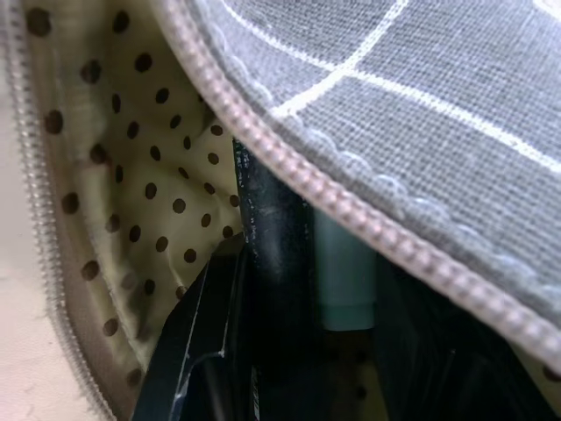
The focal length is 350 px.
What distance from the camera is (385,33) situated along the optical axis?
65mm

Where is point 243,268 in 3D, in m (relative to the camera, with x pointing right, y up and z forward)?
(-0.007, -0.012, 0.072)

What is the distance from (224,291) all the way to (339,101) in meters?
0.04

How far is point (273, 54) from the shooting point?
0.06 metres

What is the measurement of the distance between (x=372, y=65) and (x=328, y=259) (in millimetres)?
39

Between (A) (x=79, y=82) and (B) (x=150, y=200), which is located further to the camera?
(B) (x=150, y=200)

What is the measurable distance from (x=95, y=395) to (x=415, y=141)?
78 mm

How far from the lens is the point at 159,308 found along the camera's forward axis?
8.1 centimetres

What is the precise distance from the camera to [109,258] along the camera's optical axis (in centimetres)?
6.9

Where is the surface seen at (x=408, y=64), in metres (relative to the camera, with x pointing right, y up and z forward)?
(0.024, 0.027, 0.062)

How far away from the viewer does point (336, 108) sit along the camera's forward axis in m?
0.06

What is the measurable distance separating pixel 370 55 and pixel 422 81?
1.1cm

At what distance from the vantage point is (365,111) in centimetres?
6.0

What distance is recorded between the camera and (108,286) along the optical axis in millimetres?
70

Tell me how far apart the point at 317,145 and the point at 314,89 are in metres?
0.01

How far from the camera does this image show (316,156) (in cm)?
5.4

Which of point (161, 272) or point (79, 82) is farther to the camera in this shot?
point (161, 272)

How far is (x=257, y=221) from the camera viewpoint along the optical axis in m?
0.07

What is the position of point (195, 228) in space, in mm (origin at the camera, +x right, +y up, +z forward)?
(-21, -5, 89)
